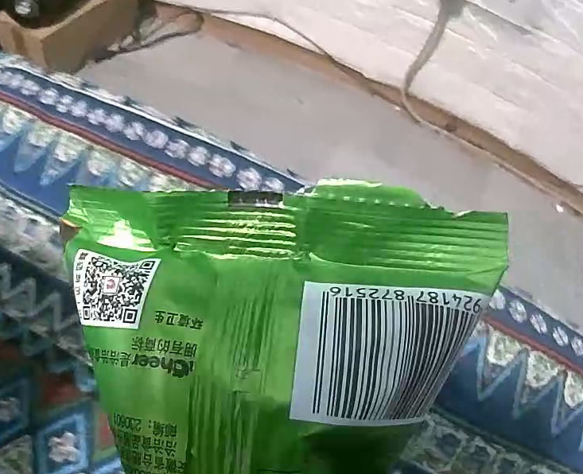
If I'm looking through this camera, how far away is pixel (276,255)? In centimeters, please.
7.8 centimeters.
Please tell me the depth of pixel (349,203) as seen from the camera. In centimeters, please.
8.2 centimeters.
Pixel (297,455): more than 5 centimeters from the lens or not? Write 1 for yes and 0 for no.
1
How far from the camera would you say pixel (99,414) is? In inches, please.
8.2 inches.
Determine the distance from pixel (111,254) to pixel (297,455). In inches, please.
1.8 inches.
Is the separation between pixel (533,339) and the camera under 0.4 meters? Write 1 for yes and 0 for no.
1
